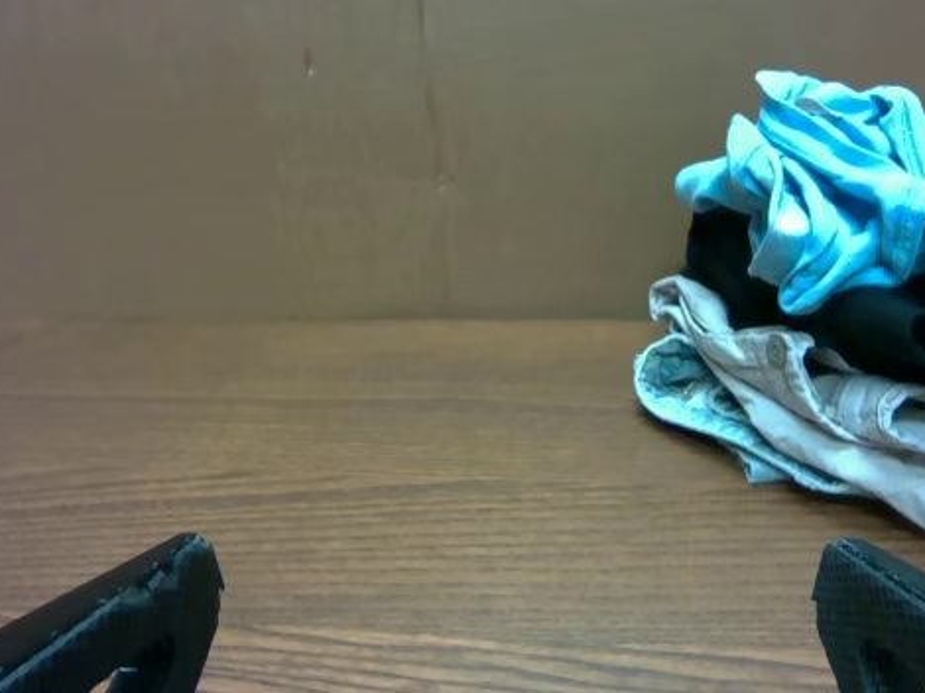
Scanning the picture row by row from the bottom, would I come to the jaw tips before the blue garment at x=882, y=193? yes
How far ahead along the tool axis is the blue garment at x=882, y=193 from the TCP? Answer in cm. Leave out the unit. 24.6
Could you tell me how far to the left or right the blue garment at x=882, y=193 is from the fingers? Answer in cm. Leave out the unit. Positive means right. 18.1
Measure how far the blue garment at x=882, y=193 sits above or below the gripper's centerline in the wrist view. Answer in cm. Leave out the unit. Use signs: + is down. -0.5
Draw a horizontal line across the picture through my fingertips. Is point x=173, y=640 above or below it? below
